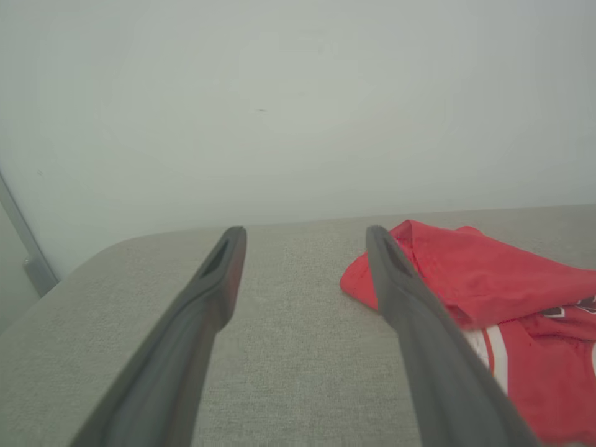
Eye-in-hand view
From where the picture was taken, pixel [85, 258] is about 31 in away.
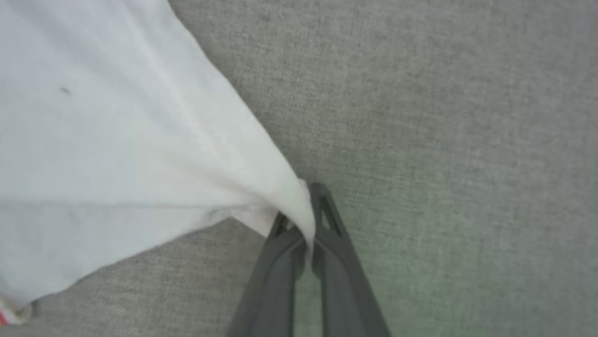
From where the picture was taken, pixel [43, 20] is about 4 in away.
